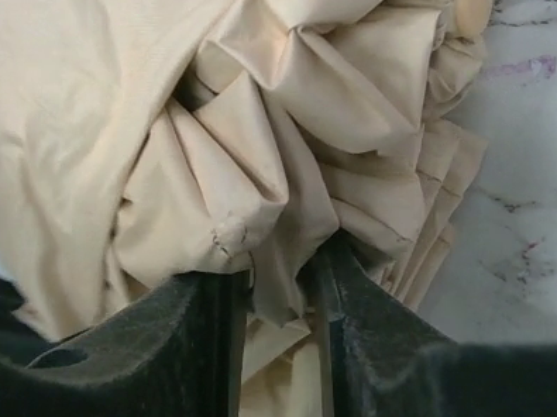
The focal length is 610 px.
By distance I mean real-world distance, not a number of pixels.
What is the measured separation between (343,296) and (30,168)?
0.209ft

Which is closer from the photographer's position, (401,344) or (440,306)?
(401,344)

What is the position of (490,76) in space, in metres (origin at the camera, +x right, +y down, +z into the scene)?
(0.057, -0.035, 0.160)

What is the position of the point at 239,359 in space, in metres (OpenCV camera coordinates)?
(-0.008, 0.031, 0.128)

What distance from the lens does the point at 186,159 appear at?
100mm

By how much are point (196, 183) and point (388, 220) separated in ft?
0.13

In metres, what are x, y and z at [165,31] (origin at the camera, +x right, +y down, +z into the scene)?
(-0.019, -0.029, 0.100)

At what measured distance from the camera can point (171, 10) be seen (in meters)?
0.10

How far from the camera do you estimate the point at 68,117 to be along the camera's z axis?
0.11 metres

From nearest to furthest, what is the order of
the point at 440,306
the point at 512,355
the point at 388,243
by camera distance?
the point at 512,355 < the point at 388,243 < the point at 440,306

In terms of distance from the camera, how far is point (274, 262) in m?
0.11

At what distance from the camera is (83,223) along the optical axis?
4.43 inches

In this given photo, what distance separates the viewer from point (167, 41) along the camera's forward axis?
9.9 cm

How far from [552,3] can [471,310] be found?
0.08 metres

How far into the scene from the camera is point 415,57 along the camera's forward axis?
11.0cm

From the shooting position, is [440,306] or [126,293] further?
[440,306]

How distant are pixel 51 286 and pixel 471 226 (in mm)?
106

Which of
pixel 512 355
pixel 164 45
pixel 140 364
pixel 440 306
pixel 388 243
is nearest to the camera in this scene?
pixel 512 355

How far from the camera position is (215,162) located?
0.315 feet

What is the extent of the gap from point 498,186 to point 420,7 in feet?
0.22

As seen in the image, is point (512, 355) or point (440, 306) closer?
point (512, 355)

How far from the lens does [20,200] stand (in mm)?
119
